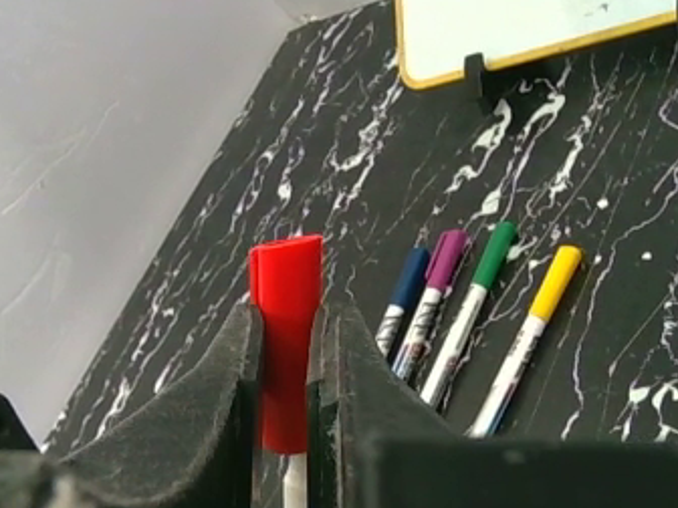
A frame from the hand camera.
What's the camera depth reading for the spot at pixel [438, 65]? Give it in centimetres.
Roughly 55.0 cm
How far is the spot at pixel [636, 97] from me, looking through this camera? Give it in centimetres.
Roughly 45.1 cm
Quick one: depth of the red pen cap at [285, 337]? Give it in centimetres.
Roughly 14.3 cm
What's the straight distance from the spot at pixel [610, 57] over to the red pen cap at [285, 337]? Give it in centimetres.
Roughly 41.1 cm
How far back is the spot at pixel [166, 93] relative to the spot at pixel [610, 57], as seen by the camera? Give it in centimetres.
Roughly 34.9 cm
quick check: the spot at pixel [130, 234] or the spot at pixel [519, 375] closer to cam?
The spot at pixel [519, 375]
